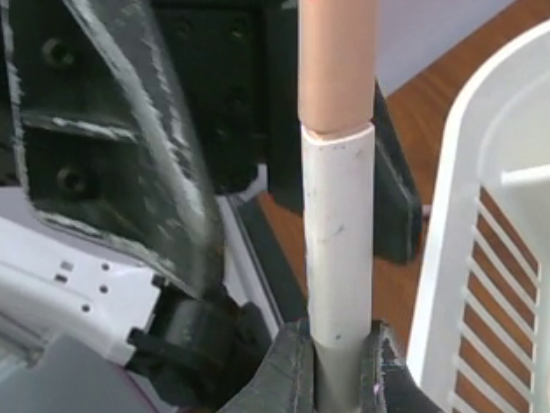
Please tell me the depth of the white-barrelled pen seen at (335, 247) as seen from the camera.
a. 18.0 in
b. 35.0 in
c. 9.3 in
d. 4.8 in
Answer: d
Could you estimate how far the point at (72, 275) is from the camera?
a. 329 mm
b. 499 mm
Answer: b
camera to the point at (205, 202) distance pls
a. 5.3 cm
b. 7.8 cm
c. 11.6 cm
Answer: c
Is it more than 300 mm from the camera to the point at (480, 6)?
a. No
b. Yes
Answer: b
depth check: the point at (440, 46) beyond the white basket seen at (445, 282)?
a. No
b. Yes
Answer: b
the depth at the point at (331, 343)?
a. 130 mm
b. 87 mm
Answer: a
